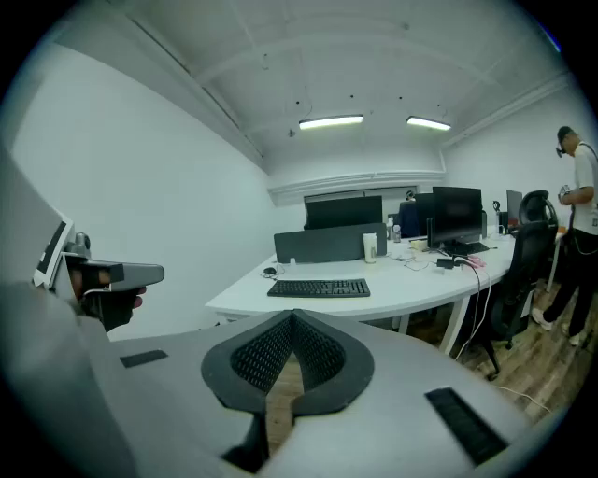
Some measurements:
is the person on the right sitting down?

no, standing

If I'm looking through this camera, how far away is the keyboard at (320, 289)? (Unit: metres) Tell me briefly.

About 0.608 m.

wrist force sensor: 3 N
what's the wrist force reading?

3 N

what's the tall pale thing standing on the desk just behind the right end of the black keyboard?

a cup

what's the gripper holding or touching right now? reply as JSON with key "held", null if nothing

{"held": null}

